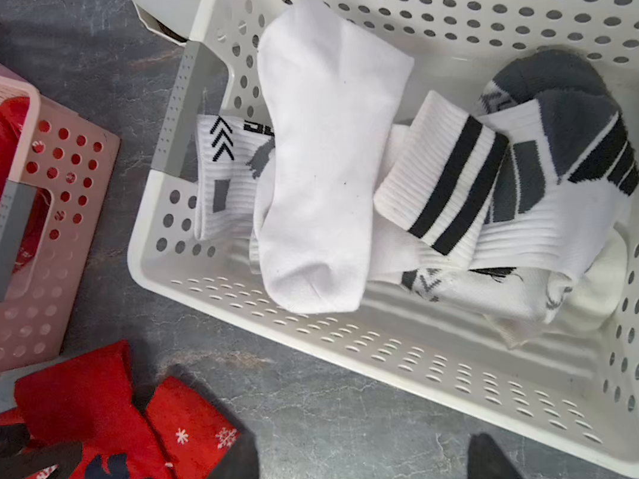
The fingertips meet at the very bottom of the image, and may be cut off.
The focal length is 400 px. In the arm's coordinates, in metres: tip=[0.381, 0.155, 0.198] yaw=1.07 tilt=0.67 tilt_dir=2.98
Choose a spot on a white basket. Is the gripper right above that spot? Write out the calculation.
White basket: pixel (466, 380)
Going straight down, the gripper lands at: (414, 381)
Error right in the picture: about 0.023 m
Error up in the picture: about -0.003 m
Picture right, in the arm's axes = (cos(yaw), sin(yaw)) = (cos(1.07), sin(1.07)) = (0.480, 0.877)
Picture up, in the arm's axes = (-sin(yaw), cos(yaw)) = (-0.877, 0.480)
Move = error right * picture right + error up * picture up = 0.023 * (0.480, 0.877) + (-0.003) * (-0.877, 0.480) = (0.014, 0.019) m
Goal = tip + move = (0.381, 0.155) + (0.014, 0.019) = (0.395, 0.174) m
Distance to move = sqrt(0.014^2 + 0.019^2) = 0.024 m
Lined up (within 0.02 m)? 0.024 >= 0.02, so no
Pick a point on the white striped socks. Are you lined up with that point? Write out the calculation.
White striped socks: pixel (444, 177)
Going straight down, the gripper lands at: (414, 381)
Error right in the picture: about 0.016 m
Error up in the picture: about 0.096 m
Picture right, in the arm's axes = (cos(yaw), sin(yaw)) = (cos(1.07), sin(1.07)) = (0.480, 0.877)
Picture up, in the arm's axes = (-sin(yaw), cos(yaw)) = (-0.877, 0.480)
Move = error right * picture right + error up * picture up = 0.016 * (0.480, 0.877) + 0.096 * (-0.877, 0.480) = (-0.077, 0.060) m
Goal = tip + move = (0.381, 0.155) + (-0.077, 0.060) = (0.304, 0.215) m
Distance to move = sqrt((-0.077)^2 + 0.060^2) = 0.098 m
Lined up (within 0.02 m)? 0.098 >= 0.02, so no
